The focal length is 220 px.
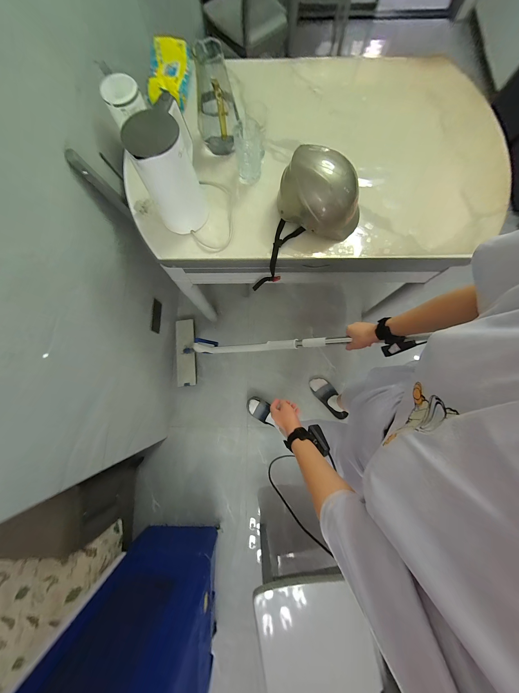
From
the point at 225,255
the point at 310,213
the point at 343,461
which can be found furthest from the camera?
the point at 225,255

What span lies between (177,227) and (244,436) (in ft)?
3.688

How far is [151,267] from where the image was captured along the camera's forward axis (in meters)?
1.157

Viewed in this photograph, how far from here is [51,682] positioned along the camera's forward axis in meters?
0.556

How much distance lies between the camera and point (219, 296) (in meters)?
1.418

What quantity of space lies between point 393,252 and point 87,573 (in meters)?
1.628

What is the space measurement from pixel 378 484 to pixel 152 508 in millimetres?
1414

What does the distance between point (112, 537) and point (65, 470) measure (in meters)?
0.525

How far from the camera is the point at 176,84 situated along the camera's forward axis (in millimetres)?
745

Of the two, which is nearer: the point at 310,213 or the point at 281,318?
the point at 310,213

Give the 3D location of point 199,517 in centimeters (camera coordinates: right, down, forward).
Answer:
(-34.2, 97.3, 126.1)

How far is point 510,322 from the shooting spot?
229 mm

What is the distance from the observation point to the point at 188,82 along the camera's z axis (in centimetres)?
75.4

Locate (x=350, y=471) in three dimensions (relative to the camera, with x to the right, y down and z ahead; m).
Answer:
(0.216, 0.296, 0.525)

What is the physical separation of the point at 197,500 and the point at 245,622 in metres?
0.840

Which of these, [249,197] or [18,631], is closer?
[249,197]

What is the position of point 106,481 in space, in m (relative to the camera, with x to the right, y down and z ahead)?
(-0.764, 0.672, 1.103)

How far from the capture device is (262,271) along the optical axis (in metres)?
0.788

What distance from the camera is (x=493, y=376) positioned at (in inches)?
8.24

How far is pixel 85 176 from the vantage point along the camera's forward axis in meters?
0.697

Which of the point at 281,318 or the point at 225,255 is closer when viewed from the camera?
the point at 225,255

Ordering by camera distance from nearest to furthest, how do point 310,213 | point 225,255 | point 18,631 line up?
point 310,213 → point 225,255 → point 18,631

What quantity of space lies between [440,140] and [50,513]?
2.134m
